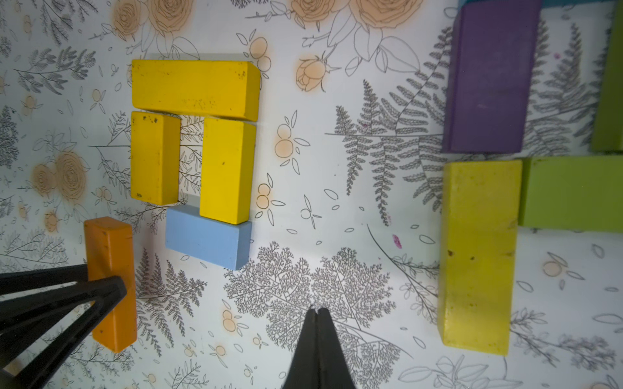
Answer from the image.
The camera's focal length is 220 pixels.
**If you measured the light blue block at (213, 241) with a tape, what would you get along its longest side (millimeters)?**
62

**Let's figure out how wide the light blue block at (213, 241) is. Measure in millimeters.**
28

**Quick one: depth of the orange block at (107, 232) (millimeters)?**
138

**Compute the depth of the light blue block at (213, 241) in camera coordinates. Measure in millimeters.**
146

